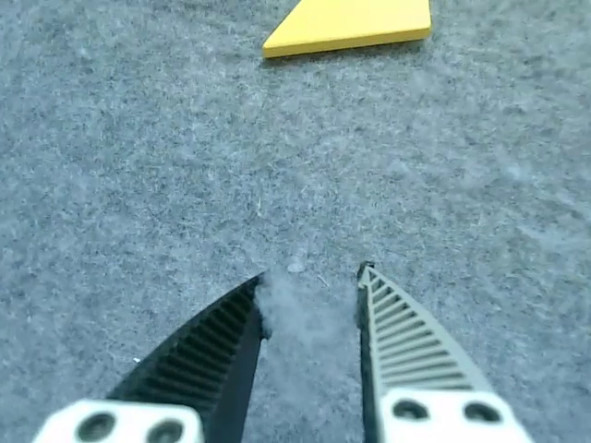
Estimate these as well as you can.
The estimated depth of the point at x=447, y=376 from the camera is 8.5 centimeters.
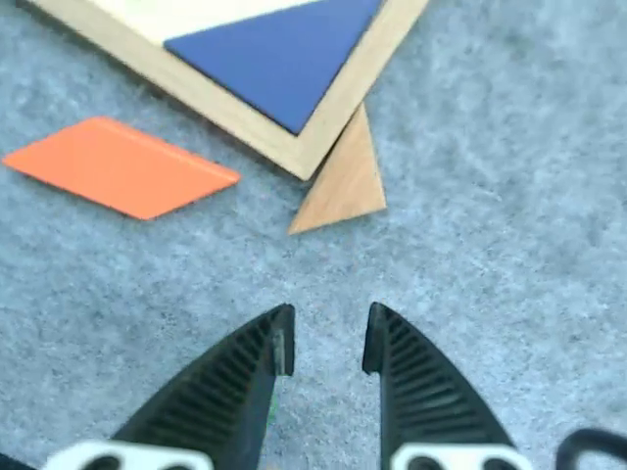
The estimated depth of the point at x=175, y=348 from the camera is 17.5 centimeters.
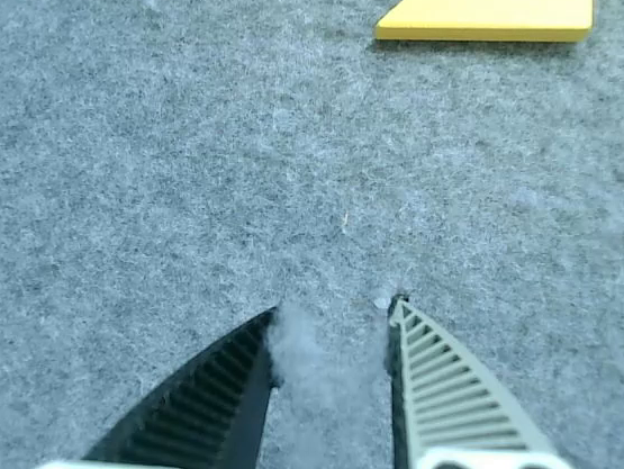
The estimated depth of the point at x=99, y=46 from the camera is 18.8 centimeters.
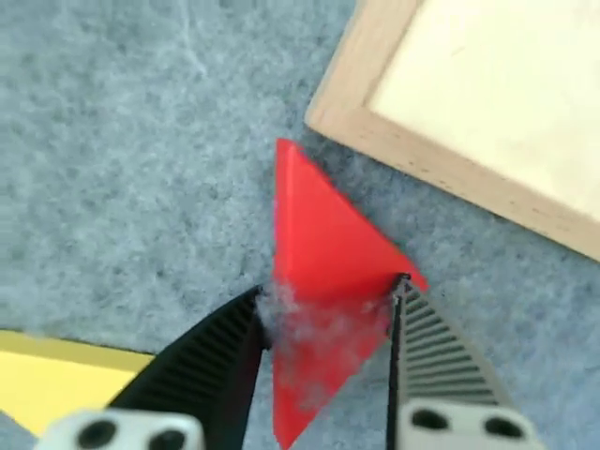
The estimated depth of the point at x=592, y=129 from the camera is 10.7 centimeters.
